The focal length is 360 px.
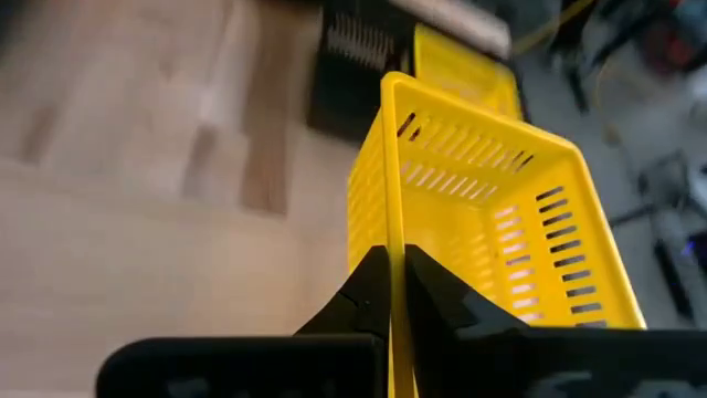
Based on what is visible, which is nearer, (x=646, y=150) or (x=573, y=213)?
(x=573, y=213)

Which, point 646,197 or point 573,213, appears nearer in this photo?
point 573,213

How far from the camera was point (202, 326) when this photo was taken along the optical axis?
201 mm

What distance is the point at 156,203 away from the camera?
0.708 ft

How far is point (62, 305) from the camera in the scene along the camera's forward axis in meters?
0.176

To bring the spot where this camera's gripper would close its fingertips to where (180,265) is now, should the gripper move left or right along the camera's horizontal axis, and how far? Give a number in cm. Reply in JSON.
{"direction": "left", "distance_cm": 11.6}

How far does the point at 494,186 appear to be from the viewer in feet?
0.645

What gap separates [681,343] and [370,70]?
0.423m

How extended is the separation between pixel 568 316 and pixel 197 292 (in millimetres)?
194

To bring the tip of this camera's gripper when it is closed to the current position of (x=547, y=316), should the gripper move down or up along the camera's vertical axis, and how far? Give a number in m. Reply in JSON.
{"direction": "down", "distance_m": 0.036}

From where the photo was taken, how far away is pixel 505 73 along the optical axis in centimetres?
48.2

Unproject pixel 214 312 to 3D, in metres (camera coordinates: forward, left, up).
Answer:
(0.206, 0.084, -0.064)

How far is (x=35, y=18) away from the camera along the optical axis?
27.4cm

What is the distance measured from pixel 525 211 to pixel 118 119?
0.293 m

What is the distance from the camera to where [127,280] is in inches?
7.59

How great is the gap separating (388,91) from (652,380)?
0.392 feet

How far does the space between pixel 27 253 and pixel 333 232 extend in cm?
17.1

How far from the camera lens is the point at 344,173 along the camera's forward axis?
0.351 meters

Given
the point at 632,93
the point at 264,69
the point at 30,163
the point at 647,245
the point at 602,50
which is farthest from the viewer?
the point at 632,93

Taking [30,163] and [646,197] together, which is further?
[646,197]

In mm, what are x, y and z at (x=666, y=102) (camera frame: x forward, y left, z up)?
(3913, -3364, 1090)

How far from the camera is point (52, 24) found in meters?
0.278

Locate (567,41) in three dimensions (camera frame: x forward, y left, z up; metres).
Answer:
(2.850, -1.652, 1.279)

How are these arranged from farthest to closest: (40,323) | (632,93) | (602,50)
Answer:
(632,93) → (602,50) → (40,323)

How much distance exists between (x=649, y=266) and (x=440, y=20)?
2.654 meters

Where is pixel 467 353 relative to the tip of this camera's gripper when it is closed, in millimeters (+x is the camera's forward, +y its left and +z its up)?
(-57, -5, -4)

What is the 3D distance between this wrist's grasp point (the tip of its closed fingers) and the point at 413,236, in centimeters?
7.0
